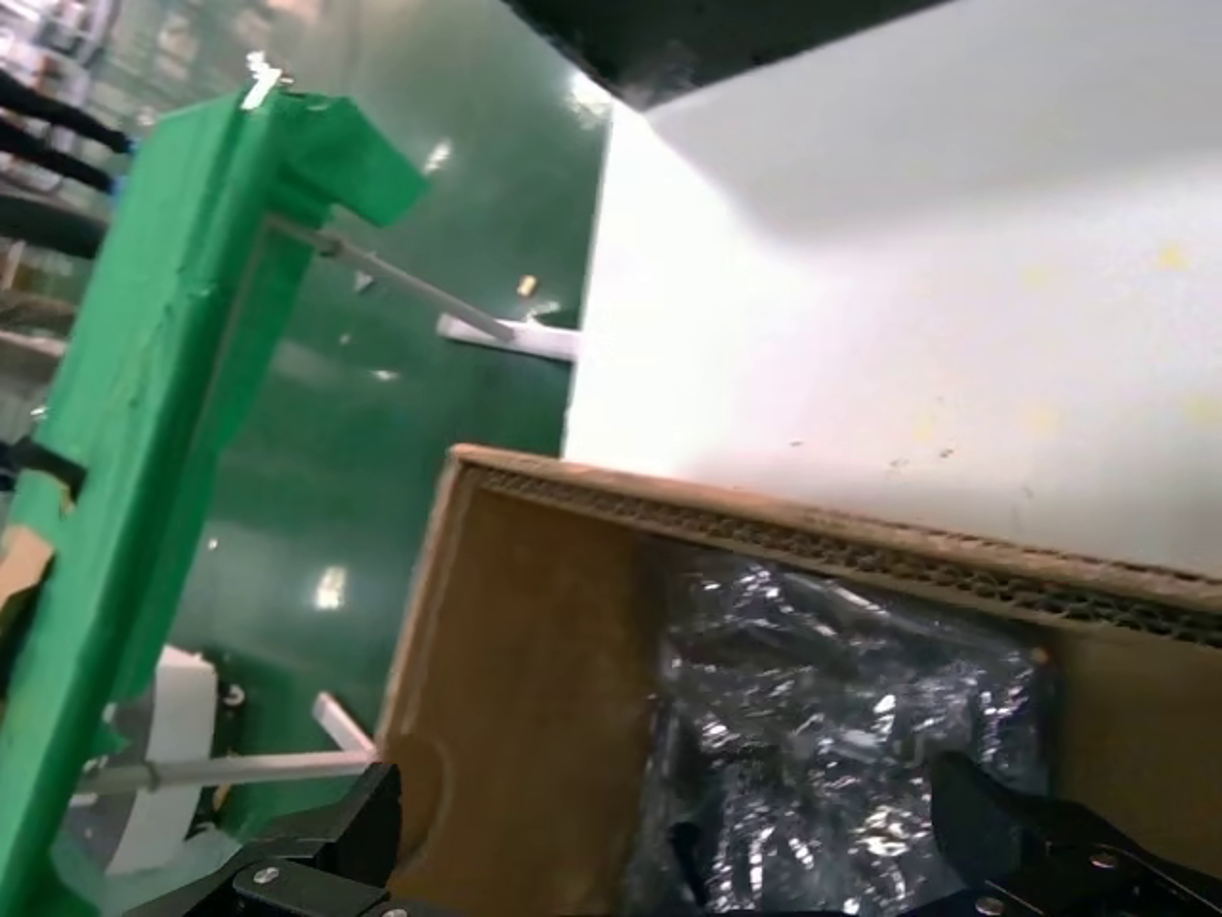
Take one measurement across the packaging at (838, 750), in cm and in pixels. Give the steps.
Real size ≈ 15.2 cm
Edge pixels: (652, 731), (1050, 773)
Apparent size = sqrt((1050 - 652)^2 + (773 - 731)^2) = 400 px
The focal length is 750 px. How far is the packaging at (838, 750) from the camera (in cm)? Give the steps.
Distance = focal length * real size / apparent size = 750 * 15.2 / 400 = 28.5 cm
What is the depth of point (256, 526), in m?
2.277
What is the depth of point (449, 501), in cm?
24.6
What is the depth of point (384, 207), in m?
1.079
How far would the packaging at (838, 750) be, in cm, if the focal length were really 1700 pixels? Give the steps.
Distance = focal length * real size / apparent size = 1700 * 15.2 / 400 = 64.6 cm
